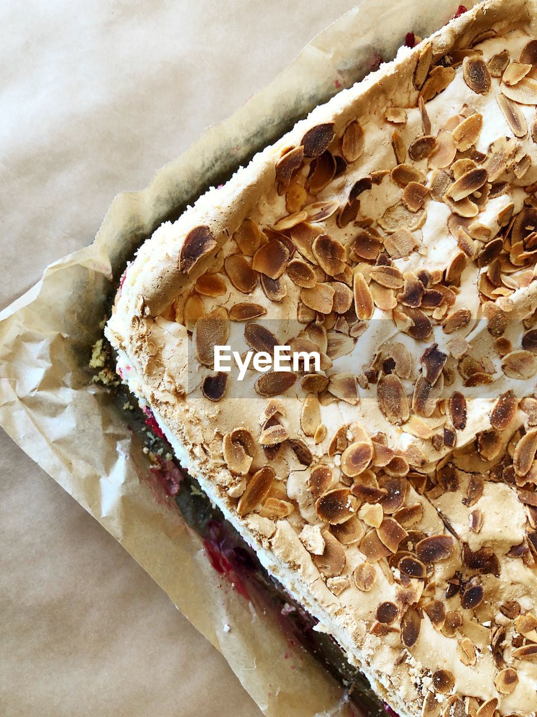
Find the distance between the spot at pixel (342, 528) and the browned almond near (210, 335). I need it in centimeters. 8.8
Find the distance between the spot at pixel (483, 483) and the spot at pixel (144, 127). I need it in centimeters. 21.3
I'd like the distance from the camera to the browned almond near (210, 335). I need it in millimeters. 300
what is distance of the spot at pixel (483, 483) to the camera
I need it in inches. 12.7
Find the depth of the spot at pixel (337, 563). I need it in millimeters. 304
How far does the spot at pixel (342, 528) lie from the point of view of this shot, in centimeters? 31.0
